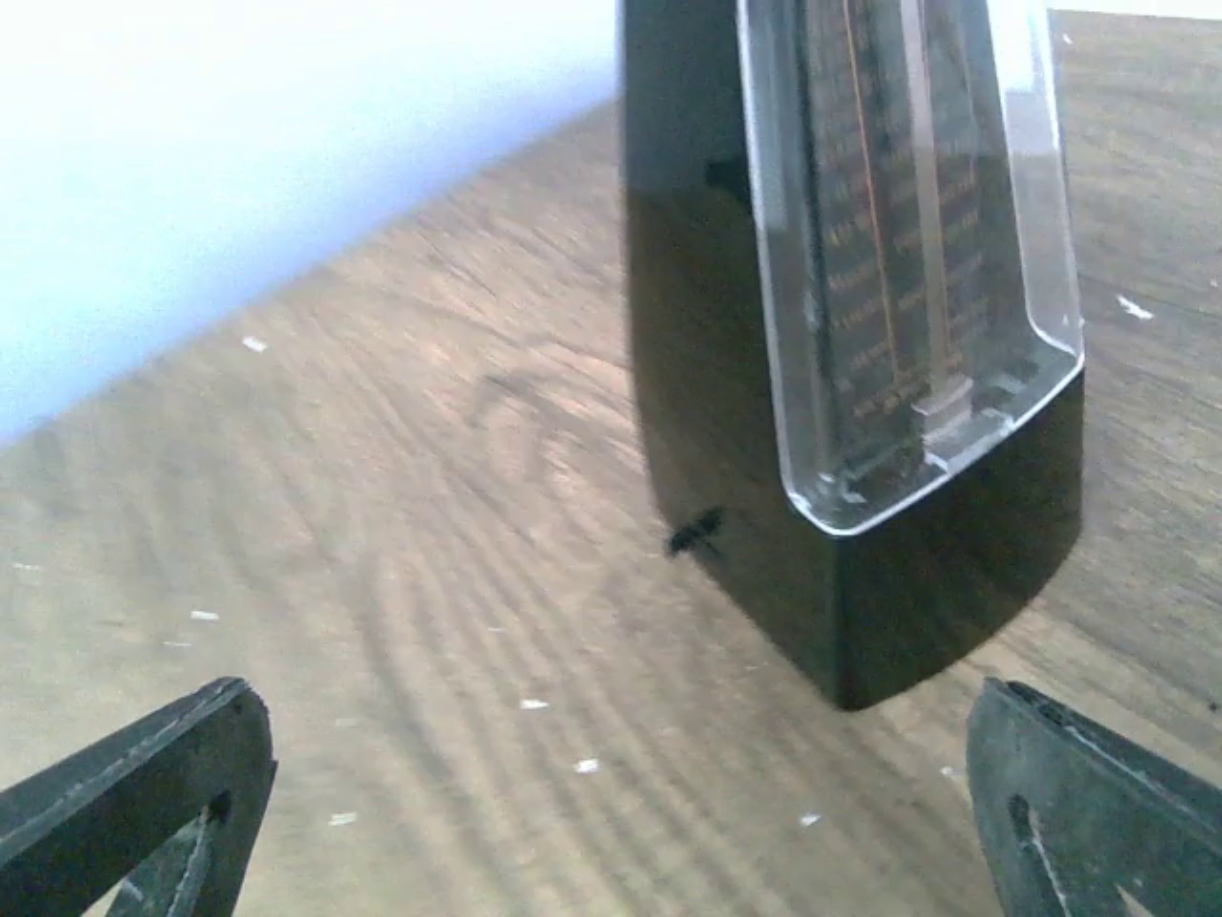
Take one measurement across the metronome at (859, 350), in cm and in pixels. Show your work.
True size ≈ 10.8 cm
Opposite edges: (633, 357), (1082, 345)
Size in the image = sqrt((1082 - 633)^2 + (357 - 345)^2) = 449 px
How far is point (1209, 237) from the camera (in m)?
0.281
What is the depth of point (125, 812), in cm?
6.7
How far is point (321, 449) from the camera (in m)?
0.337
